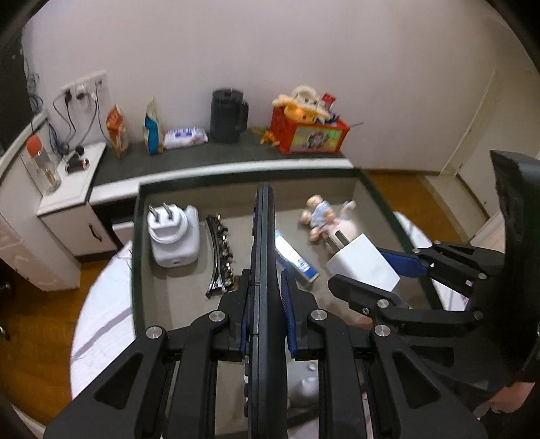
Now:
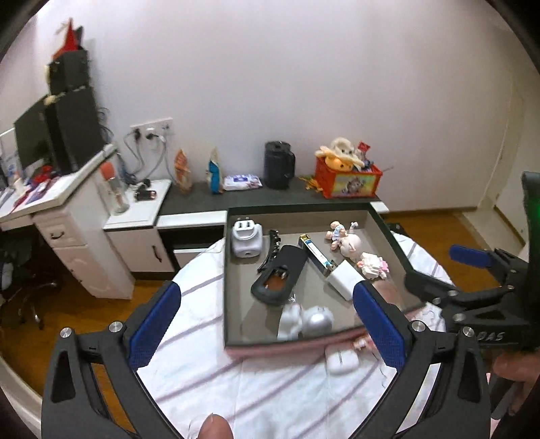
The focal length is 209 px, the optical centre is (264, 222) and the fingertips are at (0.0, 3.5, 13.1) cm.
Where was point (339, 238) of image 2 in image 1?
[322, 225]
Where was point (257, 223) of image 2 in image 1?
[190, 207]
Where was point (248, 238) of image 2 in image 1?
[173, 240]
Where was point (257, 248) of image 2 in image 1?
[189, 253]
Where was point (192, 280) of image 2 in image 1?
[100, 314]
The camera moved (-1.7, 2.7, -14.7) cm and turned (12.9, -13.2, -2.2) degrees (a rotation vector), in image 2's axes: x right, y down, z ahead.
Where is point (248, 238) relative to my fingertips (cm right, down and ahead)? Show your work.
Same point in image 1: (173, 240)
Lens distortion: small
With the camera's turn undone = (173, 240) rotated by (-12.9, 13.2, 2.2) degrees = (222, 284)
Shift in y = 284 − 238 = 46 px
Pixels from centre = 284 − 222 = 62 px
Depth = (focal length × move down − pixels from centre × move ahead) / shift = (209 × 2.7 − 62 × (-14.7)) / 46 = (564.3 − (-911.4)) / 46 = 1475.7 / 46 = 32.1 cm
Right of the camera = (x − centre x) × depth / focal length = (248 − 264) × 32.1 / 209 = -2.5 cm
Down from the camera = (y − centre y) × depth / focal length = (238 − 222) × 32.1 / 209 = 2.5 cm
Offset = (right, down, depth) − fingertips = (-2.5, 2.5, 32.1) − (0.0, 3.5, 13.1) = (-2.5, -1.0, 19.0) cm
Between the fingers? no
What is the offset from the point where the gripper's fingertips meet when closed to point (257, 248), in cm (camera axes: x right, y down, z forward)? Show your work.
Same point in image 1: (189, 253)
Lens distortion: small
With the camera's turn undone = (189, 253) rotated by (-12.9, 13.2, 2.2) degrees = (235, 299)
Shift in y = 299 − 248 = 51 px
Pixels from centre = 299 − 222 = 77 px
Depth = (focal length × move down − pixels from centre × move ahead) / shift = (209 × 2.7 − 77 × (-14.7)) / 51 = (564.3 − (-1131.9)) / 51 = 1696.2 / 51 = 33.3 cm
Right of the camera ≈ -1.2 cm
Down from the camera ≈ 4.3 cm
Offset = (right, down, depth) − fingertips = (-1.2, 4.3, 33.3) − (0.0, 3.5, 13.1) = (-1.2, 0.8, 20.2) cm
Between the fingers? no
